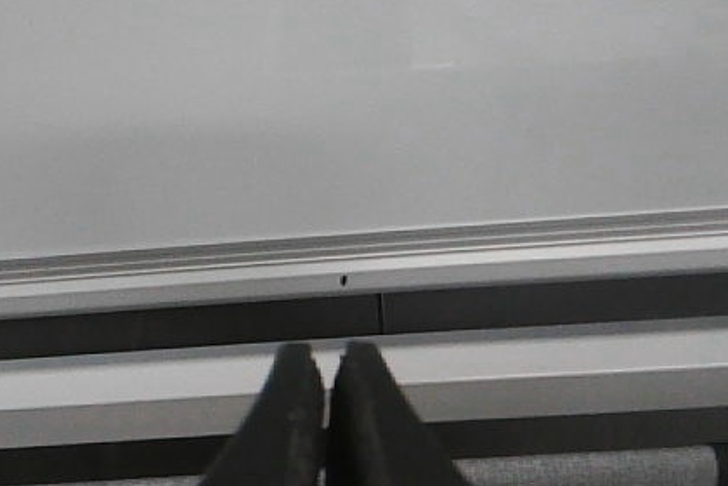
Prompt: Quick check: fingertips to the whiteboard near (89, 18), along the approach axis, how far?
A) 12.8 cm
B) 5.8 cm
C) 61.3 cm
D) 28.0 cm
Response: A

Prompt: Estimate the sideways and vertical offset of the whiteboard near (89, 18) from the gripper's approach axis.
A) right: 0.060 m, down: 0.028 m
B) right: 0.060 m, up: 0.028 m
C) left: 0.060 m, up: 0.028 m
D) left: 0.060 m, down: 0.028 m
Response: C

